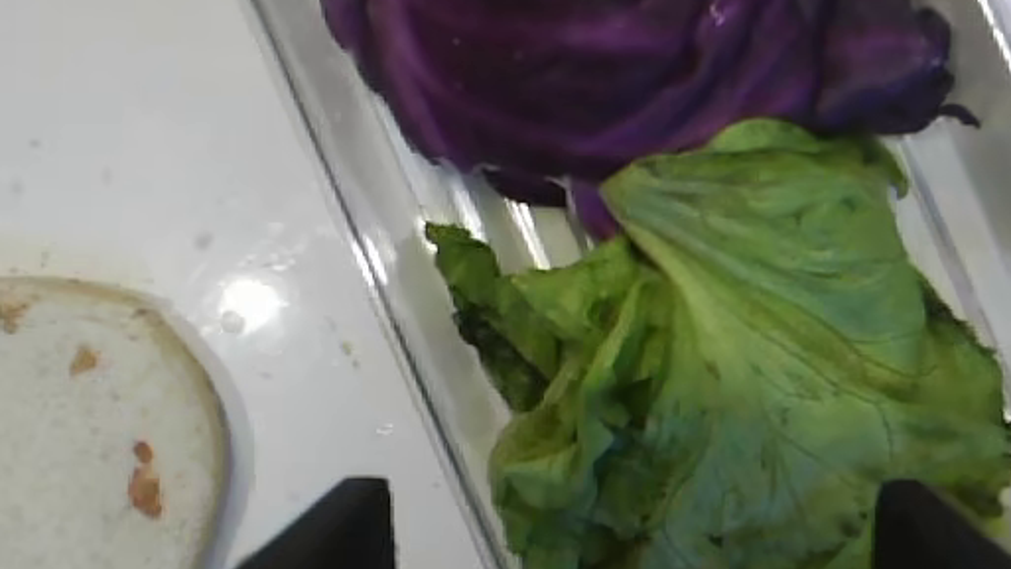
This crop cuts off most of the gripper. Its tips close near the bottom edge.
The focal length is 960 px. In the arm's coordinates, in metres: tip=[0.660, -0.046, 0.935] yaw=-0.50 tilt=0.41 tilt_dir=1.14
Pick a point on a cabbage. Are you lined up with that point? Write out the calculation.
Cabbage: pixel (631, 10)
Going straight down, the gripper lands at: (641, 464)
Gap right in the picture ≈ -0.002 m
Gap up in the picture ≈ 0.087 m
Picture right, in the arm's axes = (cos(yaw), sin(yaw)) = (cos(-0.50), sin(-0.50)) = (0.878, -0.479)
Picture up, in the arm's axes = (-sin(yaw), cos(yaw)) = (0.479, 0.878)
Move = gap right × picture right + gap up × picture up = -0.002 × (0.878, -0.479) + 0.087 × (0.479, 0.878) = (0.040, 0.077) m
New position = tip + move = (0.660, -0.046) + (0.040, 0.077) = (0.700, 0.031) m
Length of the move = √(0.040² + 0.077²) = 0.087 m
Lined up (within 0.02 m)? 0.087 ≥ 0.02, so no
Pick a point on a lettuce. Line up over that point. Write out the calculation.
Lettuce: pixel (740, 398)
Going straight down, the gripper lands at: (641, 464)
Gap right in the picture ≈ 0.020 m
Gap up in the picture ≈ 0.012 m
Picture right, in the arm's axes = (cos(yaw), sin(yaw)) = (cos(-0.50), sin(-0.50)) = (0.878, -0.479)
Picture up, in the arm's axes = (-sin(yaw), cos(yaw)) = (0.479, 0.878)
Move = gap right × picture right + gap up × picture up = 0.020 × (0.878, -0.479) + 0.012 × (0.479, 0.878) = (0.023, 0.001) m
New position = tip + move = (0.660, -0.046) + (0.023, 0.001) = (0.683, -0.045) m
Length of the move = √(0.023² + 0.001²) = 0.023 m
Lined up before moving (within 0.02 m)? 0.023 ≥ 0.02, so no
